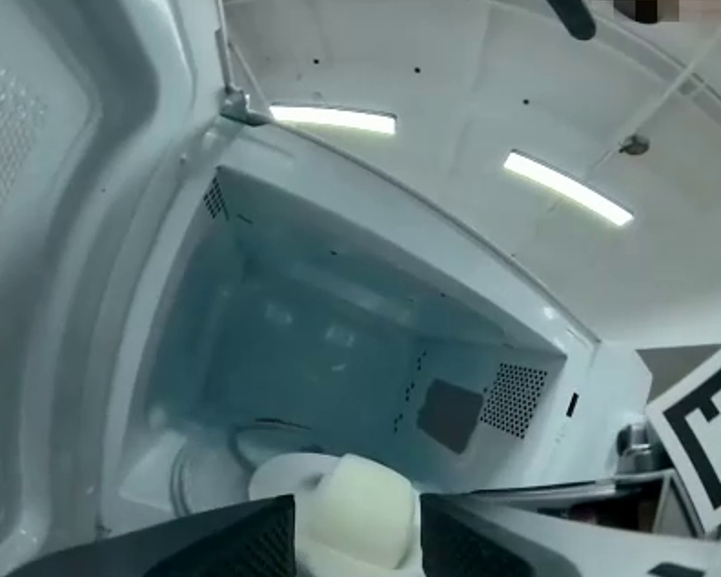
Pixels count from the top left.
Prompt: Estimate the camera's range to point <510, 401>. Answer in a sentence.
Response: The depth at point <510, 401> is 222 mm.

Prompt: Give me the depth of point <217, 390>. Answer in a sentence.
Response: Measured from the camera, point <217, 390> is 318 mm away.

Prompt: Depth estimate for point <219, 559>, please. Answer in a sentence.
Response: The distance between the lens and point <219, 559> is 36 mm.

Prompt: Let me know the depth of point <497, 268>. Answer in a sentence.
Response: The image puts point <497, 268> at a depth of 170 mm.

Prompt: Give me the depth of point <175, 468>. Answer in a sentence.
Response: From the lens, point <175, 468> is about 125 mm away.

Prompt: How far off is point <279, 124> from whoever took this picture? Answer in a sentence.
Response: The camera is separated from point <279, 124> by 135 mm.

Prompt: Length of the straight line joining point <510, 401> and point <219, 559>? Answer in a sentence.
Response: Point <510, 401> and point <219, 559> are 257 mm apart.

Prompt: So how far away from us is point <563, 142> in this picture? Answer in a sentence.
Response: From the lens, point <563, 142> is about 2338 mm away.

